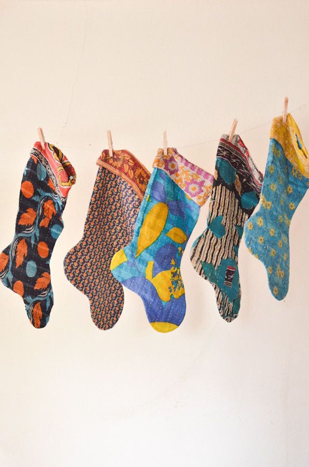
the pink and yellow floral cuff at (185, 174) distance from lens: 183 cm
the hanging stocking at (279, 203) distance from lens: 171 cm
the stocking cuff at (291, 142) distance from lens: 176 cm
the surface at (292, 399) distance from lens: 193 cm
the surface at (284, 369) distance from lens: 194 cm
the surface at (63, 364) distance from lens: 205 cm
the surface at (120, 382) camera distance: 204 cm
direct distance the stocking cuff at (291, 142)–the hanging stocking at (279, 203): 16 cm
